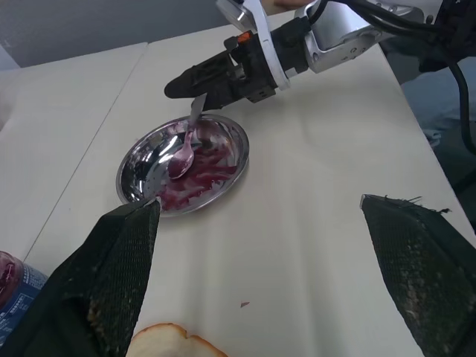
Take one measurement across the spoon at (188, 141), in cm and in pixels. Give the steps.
True size ≈ 9.4 cm
Edges: (174, 179), (207, 95)
Apparent size = √((207 - 174)² + (179 - 95)²) = 90 px
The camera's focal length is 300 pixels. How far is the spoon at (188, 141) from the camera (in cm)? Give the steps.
Distance from the camera = focal length · true size / apparent size = 300 · 9.4 / 90 = 31.3 cm
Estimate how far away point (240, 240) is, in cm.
24.6
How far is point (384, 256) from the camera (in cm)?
8.8
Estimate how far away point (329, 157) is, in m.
0.28
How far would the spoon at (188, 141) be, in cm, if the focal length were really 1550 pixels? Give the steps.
Distance from the camera = focal length · true size / apparent size = 1550 · 9.4 / 90 = 161.9 cm
